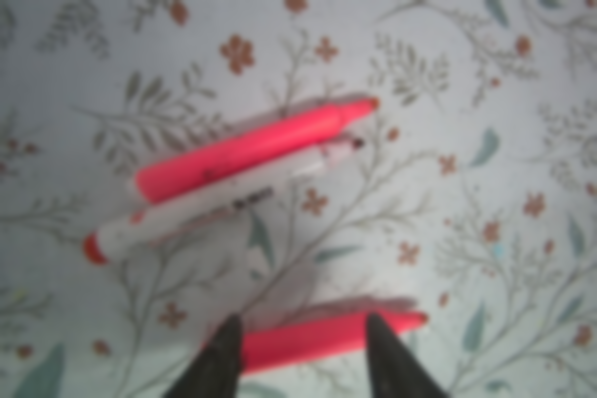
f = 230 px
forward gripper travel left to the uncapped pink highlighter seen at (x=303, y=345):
0.3 inches.
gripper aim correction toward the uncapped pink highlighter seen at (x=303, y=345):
0.0 inches left, 0.9 inches down.
